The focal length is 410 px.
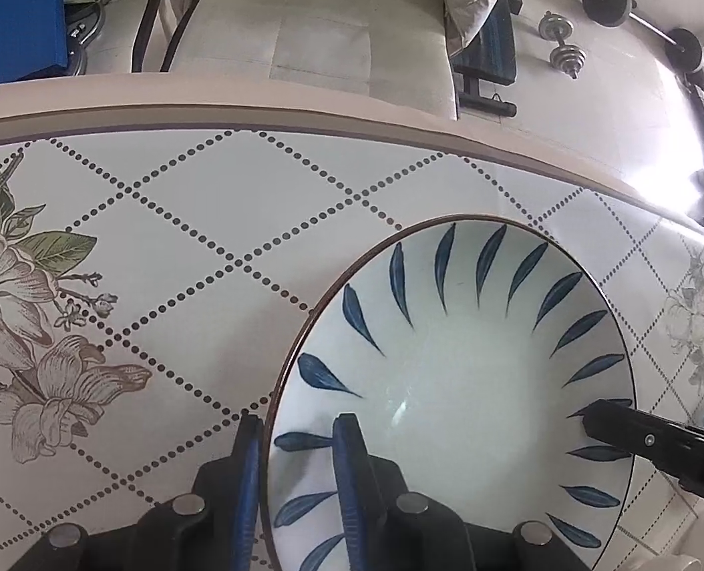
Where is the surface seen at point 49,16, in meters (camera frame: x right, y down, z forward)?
(-0.387, -0.386, 0.350)

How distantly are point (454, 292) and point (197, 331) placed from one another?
10.6 centimetres

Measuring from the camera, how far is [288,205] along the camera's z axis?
18.0cm

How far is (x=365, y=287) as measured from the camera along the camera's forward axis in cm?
13.0

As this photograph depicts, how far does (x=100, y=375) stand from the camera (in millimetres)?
149

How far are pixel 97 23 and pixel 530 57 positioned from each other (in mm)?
1323

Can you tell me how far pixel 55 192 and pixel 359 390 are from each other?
0.163 metres

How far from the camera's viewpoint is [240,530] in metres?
0.066

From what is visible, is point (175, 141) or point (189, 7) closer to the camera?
point (175, 141)

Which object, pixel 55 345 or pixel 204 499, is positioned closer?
pixel 204 499

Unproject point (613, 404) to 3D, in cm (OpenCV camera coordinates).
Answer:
(12.6, 5.2, 16.0)

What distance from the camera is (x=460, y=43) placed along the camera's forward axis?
0.612m

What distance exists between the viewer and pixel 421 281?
5.74 inches

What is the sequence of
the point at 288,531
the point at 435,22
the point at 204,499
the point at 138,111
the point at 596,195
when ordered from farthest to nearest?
1. the point at 435,22
2. the point at 596,195
3. the point at 138,111
4. the point at 288,531
5. the point at 204,499

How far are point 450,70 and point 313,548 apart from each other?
0.653m

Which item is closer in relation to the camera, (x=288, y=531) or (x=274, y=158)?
(x=288, y=531)

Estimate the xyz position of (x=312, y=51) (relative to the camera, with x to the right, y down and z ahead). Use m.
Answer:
(-0.046, -0.338, 0.518)

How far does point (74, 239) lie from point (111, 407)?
0.256ft

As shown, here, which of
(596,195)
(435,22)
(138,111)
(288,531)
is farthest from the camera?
(435,22)

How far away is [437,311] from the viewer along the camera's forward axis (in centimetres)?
15.4

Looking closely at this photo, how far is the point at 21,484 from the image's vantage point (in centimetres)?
13.0

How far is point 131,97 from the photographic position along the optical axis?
168mm

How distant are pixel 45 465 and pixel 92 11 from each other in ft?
2.111
